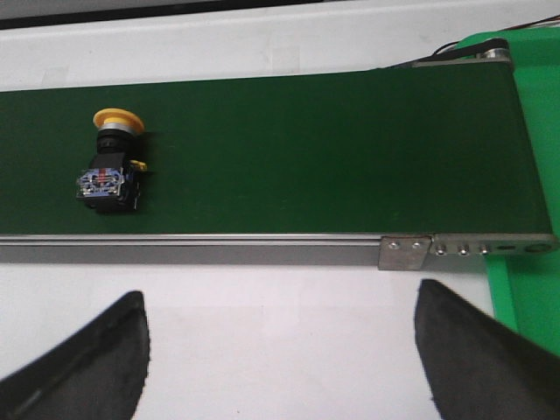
- I'm trying to tell which is farther from the camera, point column 541, row 129 or point column 204, row 388.
- point column 541, row 129
- i need the depth for point column 373, row 369
- about 12.7 inches
- From the camera, how far is point column 412, row 194?
- about 12.0 inches
- In the actual world, point column 541, row 129 is how far from point column 182, row 199?
- about 12.5 inches
- Point column 182, row 199 — depth?
- about 12.9 inches
- Depth of point column 459, row 66 from the viewer?
- about 13.7 inches
- How far is point column 97, row 406 from where the picture was taken?
- about 3.3 inches
